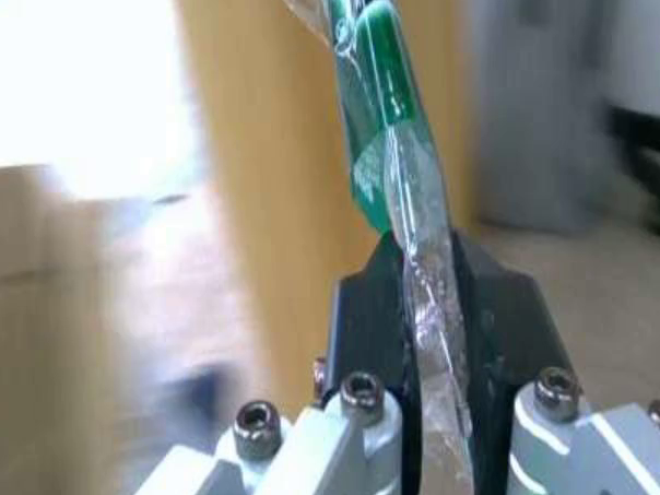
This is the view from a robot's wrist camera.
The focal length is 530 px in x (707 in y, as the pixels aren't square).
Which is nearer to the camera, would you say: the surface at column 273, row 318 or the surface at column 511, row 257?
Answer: surface at column 273, row 318
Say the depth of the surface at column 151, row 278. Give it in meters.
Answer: 0.911
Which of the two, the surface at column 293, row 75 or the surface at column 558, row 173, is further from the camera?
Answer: surface at column 558, row 173
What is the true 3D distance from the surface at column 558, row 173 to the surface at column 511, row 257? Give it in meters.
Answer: 0.108
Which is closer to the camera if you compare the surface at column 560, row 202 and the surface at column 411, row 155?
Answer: surface at column 411, row 155
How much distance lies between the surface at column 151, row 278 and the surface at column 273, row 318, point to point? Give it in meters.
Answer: 0.459
